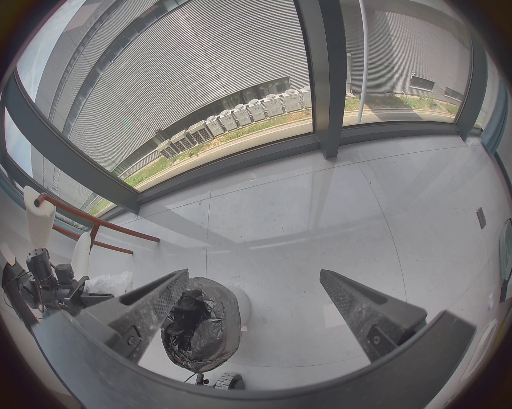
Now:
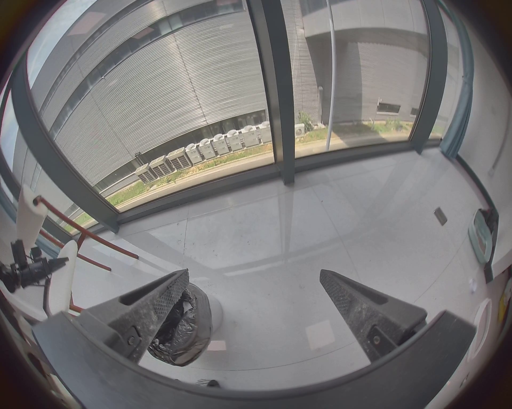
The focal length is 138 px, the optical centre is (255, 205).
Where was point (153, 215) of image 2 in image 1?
[173, 194]
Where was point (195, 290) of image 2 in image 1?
[222, 295]
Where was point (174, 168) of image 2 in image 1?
[196, 142]
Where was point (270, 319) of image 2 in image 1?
[303, 319]
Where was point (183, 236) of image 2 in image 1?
[205, 217]
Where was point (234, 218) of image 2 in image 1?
[265, 198]
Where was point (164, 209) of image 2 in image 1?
[185, 187]
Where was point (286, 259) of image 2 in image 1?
[327, 252]
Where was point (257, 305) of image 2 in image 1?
[290, 304]
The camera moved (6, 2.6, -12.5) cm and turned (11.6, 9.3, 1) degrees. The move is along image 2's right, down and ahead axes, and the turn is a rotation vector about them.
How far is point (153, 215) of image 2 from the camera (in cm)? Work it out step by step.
Match in image 1: (173, 194)
Lens distortion: too large to triangulate
Depth ≈ 90.2 cm
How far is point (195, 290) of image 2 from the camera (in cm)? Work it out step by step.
Match in image 1: (222, 295)
Lens distortion: too large to triangulate
Depth ≈ 36.4 cm
